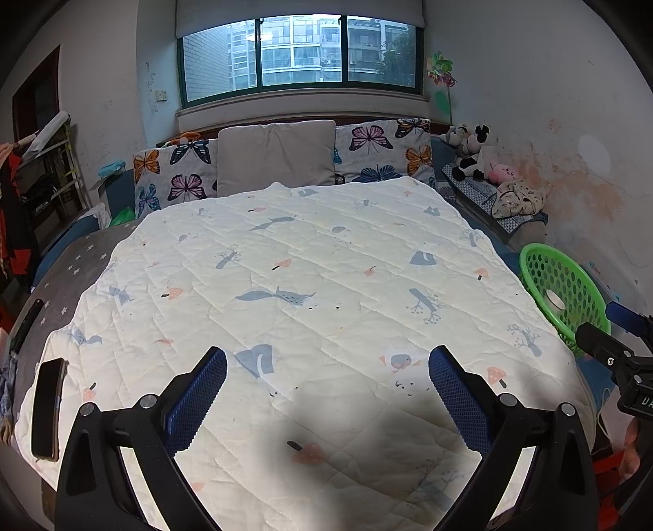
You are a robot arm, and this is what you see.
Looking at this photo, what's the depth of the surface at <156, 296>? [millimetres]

Roughly 325 millimetres.

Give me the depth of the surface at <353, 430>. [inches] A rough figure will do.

The camera is 8 inches from the surface at <353, 430>.

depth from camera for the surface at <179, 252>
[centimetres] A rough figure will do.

Roughly 41 centimetres.

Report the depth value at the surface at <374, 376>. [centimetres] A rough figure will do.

Looks like 23 centimetres.

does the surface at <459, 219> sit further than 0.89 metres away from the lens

No.

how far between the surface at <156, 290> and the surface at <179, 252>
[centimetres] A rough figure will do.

About 10 centimetres, straight-line.

